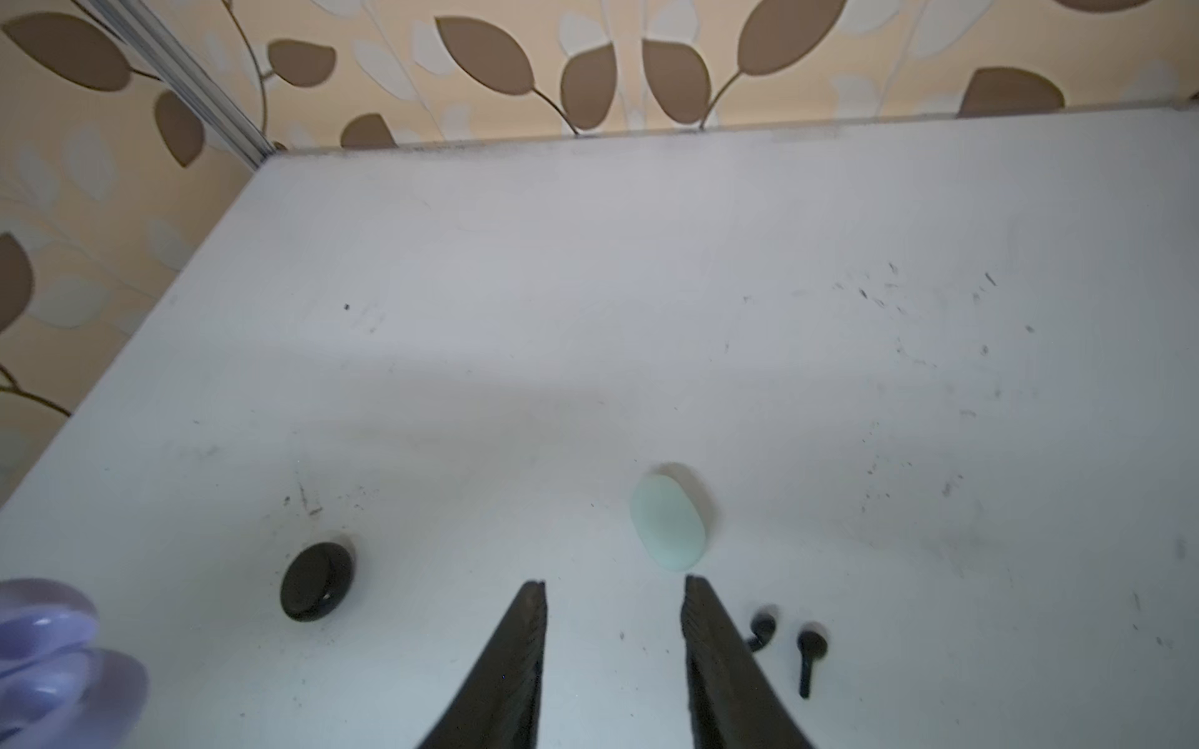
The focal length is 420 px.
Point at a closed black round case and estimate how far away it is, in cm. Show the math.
Location: (317, 581)
Endpoints: (288, 567), (345, 596)
Size in the image = sqrt((345 - 288)^2 + (596 - 567)^2) = 64 px
Physical size ≈ 4.8 cm
Depth = focal length * physical size / size in the image = 420 * 4.8 / 64 = 31.5 cm
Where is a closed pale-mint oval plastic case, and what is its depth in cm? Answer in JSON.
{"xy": [669, 522], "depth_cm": 27.5}
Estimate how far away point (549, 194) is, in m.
0.49
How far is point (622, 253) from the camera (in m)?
0.43
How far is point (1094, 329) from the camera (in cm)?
31.3
